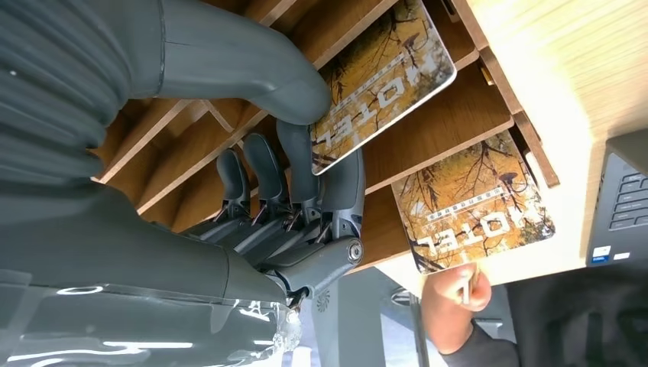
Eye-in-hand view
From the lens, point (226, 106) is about 18.4 cm away.
